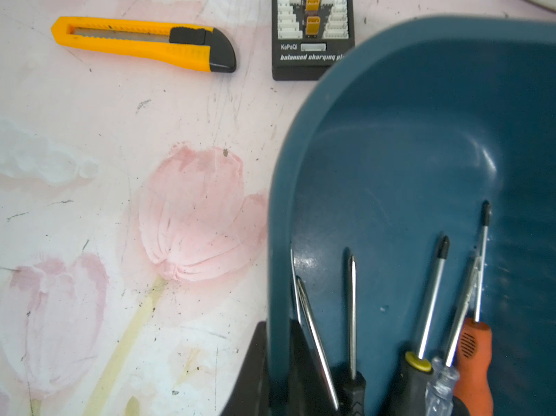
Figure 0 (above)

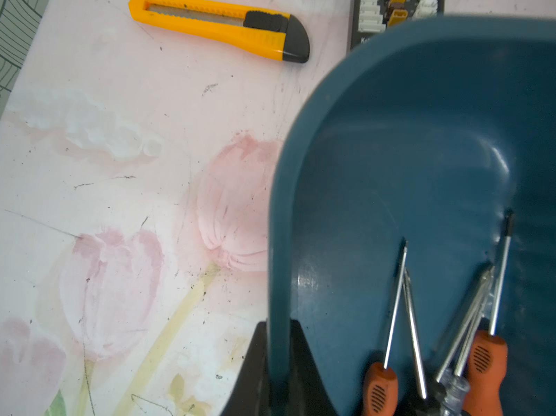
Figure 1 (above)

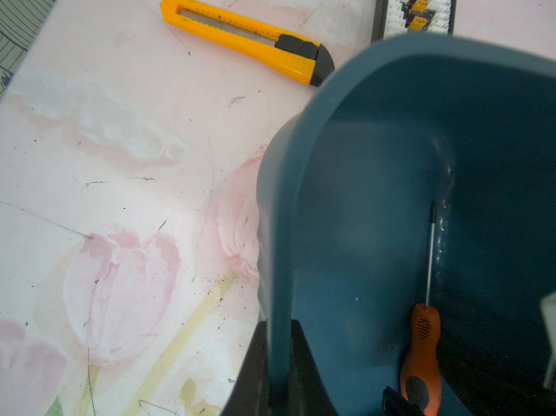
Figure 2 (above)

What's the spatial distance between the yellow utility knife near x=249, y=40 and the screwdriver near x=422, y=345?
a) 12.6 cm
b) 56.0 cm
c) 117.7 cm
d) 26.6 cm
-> d
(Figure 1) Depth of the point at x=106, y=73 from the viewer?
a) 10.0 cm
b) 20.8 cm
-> b
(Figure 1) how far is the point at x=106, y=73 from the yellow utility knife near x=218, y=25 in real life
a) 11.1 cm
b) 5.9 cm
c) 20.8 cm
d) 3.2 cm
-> a
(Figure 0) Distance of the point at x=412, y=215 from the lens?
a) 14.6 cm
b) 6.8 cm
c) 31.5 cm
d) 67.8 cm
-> a
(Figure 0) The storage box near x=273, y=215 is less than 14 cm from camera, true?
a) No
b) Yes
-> b
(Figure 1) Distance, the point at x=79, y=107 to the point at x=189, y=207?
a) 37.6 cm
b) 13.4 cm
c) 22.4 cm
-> b
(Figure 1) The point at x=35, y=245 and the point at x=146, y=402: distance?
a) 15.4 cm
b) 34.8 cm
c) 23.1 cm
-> a
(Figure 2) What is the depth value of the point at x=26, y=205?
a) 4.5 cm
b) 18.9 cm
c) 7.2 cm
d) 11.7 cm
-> b
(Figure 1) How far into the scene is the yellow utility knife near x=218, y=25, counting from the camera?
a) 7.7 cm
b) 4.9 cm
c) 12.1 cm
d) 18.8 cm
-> d
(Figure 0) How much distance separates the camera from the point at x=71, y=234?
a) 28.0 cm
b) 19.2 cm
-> b
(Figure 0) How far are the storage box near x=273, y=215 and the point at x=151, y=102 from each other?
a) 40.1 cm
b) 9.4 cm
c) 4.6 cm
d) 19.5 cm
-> d
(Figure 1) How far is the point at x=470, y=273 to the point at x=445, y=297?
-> 2.0 cm
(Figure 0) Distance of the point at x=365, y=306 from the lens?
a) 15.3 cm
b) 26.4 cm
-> a
